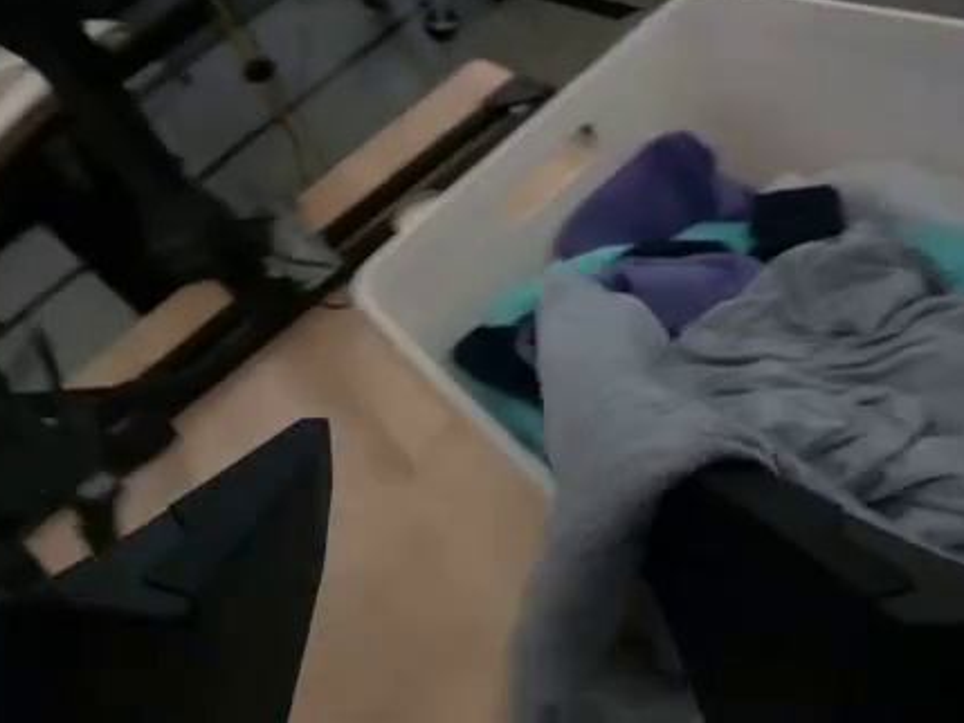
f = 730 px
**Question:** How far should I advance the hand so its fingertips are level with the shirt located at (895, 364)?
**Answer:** Approx. 6.5 in

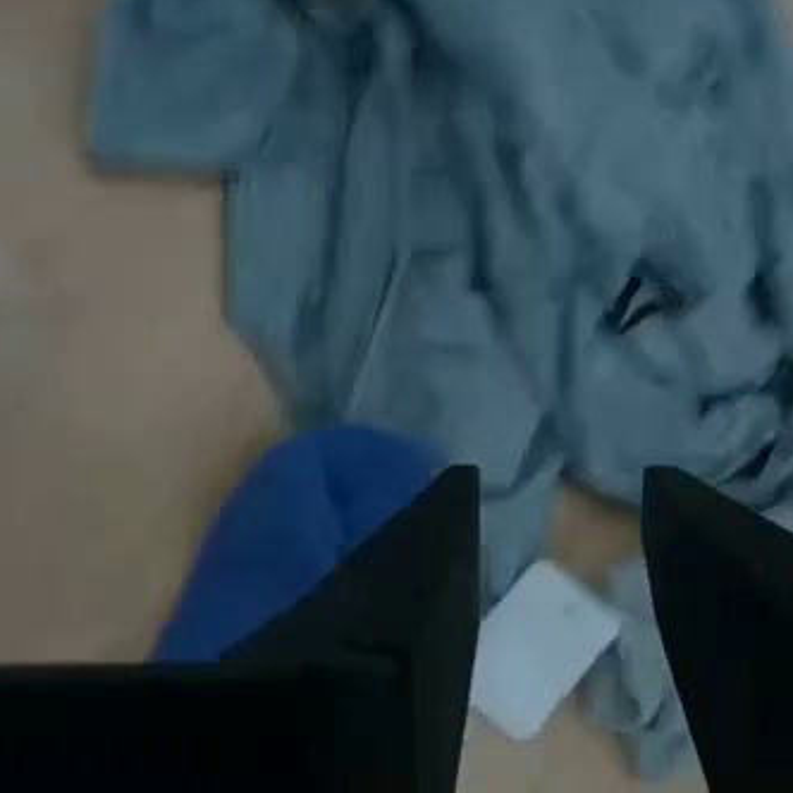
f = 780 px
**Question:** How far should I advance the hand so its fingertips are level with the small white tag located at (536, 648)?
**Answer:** Approx. 4.2 in

